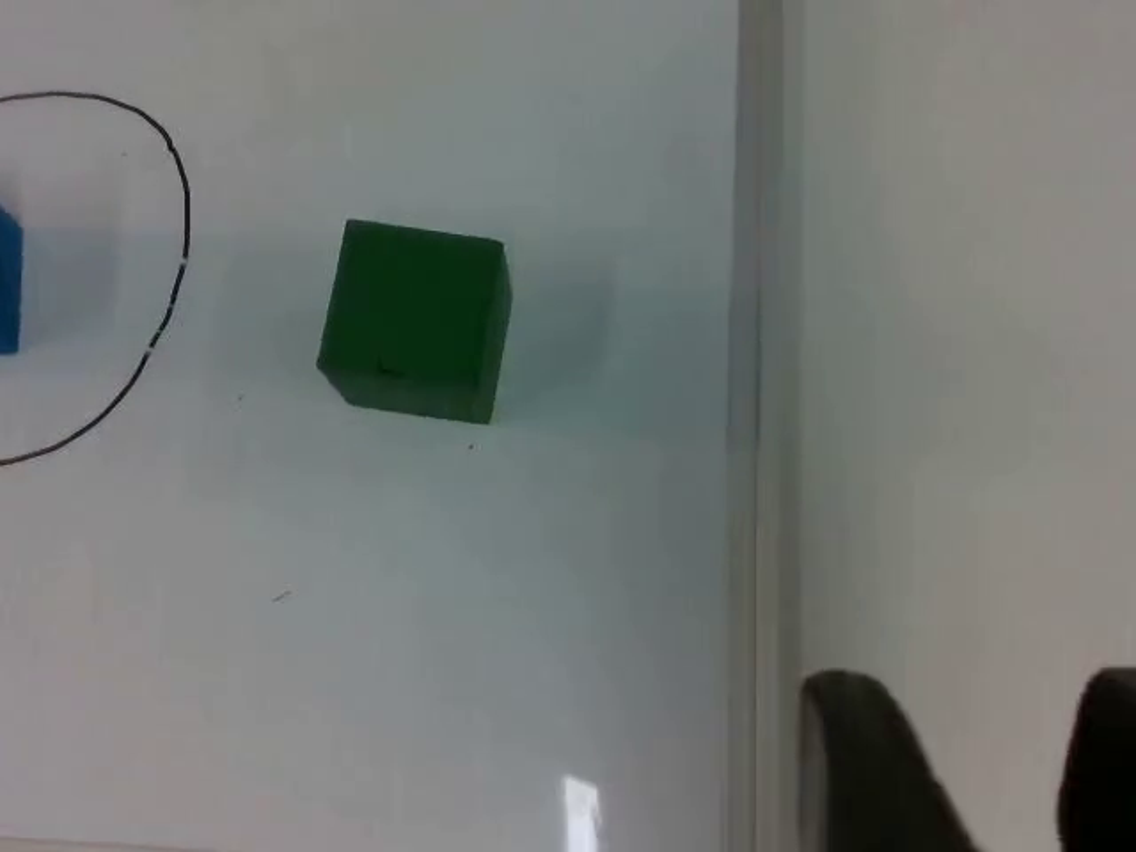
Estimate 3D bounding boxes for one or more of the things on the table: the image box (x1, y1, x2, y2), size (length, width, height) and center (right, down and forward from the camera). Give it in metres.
1. green cube: [318, 220, 511, 422]; [0.050, 0.049, 0.051]; [-0.045, -0.028, 0.349] m

